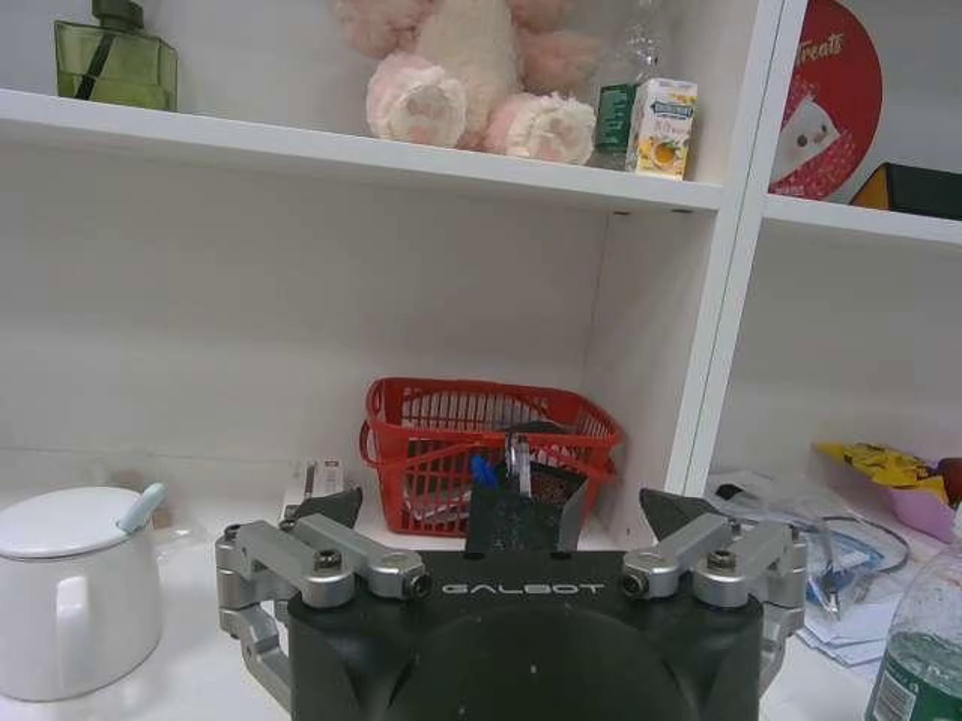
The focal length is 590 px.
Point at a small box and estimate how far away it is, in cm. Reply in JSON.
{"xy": [663, 116], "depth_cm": 46.7}
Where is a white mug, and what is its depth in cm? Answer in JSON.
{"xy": [81, 622], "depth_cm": 30.7}
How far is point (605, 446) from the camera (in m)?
0.552
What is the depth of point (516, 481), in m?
0.483
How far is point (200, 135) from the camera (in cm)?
38.5
